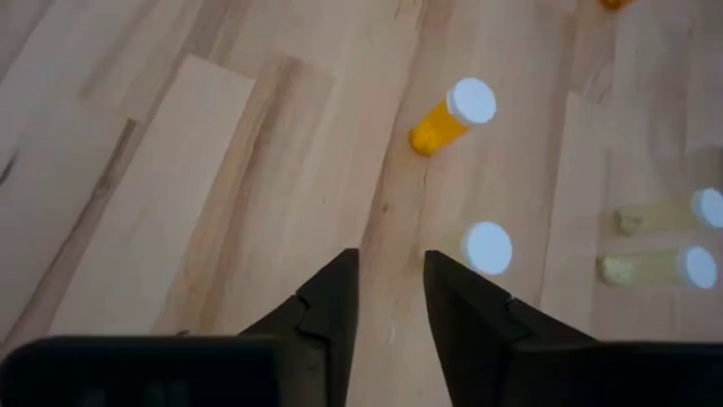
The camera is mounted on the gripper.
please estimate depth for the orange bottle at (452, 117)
About 7.9 in.
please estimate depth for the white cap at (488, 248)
About 7.1 in.
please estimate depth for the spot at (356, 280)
About 3.6 in.
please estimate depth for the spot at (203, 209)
About 7.9 in.
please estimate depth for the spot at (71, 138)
About 7.4 in.
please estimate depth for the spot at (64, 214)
About 7.1 in.
